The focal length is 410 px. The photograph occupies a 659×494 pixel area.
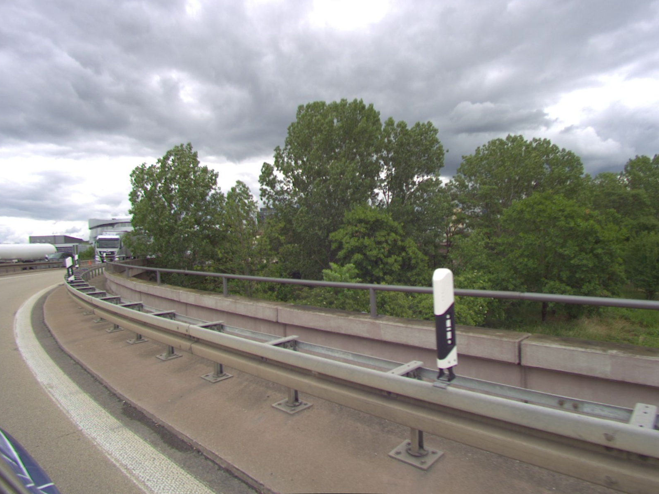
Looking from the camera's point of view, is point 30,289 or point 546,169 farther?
point 546,169

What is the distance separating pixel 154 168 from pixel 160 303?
3693 cm

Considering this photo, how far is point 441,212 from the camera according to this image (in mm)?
43955

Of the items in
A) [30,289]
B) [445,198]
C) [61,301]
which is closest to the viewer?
[61,301]

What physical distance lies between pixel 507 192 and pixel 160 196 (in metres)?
43.9

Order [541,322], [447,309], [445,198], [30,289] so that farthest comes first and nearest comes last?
[445,198] → [541,322] → [447,309] → [30,289]

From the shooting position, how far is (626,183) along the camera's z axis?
6786cm

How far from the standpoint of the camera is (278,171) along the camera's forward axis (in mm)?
45157

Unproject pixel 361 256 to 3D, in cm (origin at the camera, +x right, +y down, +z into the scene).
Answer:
(257, 75, 3250)

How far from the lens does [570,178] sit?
54645 millimetres

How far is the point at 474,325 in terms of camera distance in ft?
98.1

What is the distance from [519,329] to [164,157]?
119 feet

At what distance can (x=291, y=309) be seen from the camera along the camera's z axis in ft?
95.4

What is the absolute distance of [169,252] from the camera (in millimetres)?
37099

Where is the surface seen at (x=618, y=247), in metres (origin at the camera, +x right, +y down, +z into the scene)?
(21.67, 0.05, 30.37)

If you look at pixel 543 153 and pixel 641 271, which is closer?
pixel 641 271

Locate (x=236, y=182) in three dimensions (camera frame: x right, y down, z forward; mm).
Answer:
(-10876, -7318, 48243)

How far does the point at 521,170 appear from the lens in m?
52.0

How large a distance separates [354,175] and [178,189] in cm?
1634

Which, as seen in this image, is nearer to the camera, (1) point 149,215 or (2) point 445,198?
(1) point 149,215

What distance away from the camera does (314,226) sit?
41.5m

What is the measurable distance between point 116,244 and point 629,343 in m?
52.4

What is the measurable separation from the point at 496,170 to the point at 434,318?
35712 millimetres
